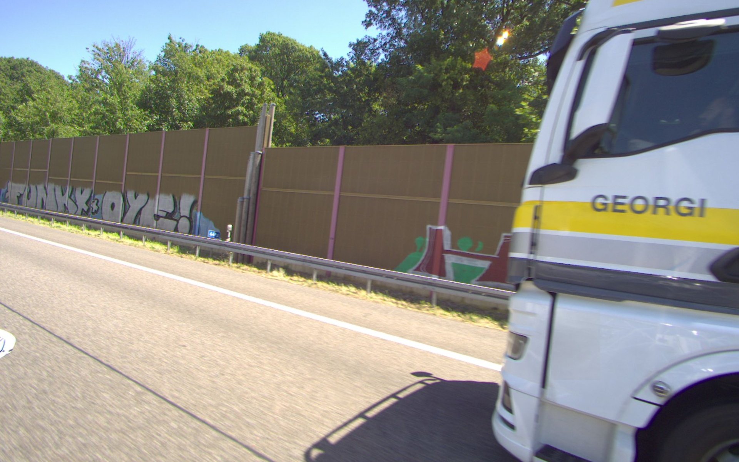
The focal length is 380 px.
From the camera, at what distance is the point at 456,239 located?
11.1m

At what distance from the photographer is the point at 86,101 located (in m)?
42.2

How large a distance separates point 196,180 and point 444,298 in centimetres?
1531

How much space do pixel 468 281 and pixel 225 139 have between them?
47.1 ft

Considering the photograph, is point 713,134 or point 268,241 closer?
point 713,134

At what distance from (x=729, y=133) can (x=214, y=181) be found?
20184mm

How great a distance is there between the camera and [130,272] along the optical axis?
937 cm

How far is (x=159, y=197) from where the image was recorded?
21943 millimetres

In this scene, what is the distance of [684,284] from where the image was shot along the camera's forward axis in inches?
83.3

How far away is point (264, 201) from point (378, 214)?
17.6 feet

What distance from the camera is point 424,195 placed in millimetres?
11700

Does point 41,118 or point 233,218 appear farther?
point 41,118

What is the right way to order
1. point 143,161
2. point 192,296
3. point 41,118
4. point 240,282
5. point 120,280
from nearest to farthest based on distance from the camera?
point 192,296 → point 120,280 → point 240,282 → point 143,161 → point 41,118

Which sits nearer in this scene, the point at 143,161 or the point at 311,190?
the point at 311,190

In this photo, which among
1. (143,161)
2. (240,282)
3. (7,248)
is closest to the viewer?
(240,282)

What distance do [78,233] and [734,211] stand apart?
23.6 meters

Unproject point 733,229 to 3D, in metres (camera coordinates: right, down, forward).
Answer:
(1.95, -0.06, 2.04)

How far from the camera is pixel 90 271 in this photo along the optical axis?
8572mm

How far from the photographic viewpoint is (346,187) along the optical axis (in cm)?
1323

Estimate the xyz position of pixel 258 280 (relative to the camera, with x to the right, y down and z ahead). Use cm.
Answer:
(-320, 107, 1079)

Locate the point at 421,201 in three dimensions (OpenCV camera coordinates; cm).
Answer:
(156, -120, 1173)

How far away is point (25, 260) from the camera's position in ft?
29.5

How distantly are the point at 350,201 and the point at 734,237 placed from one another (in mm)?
11546
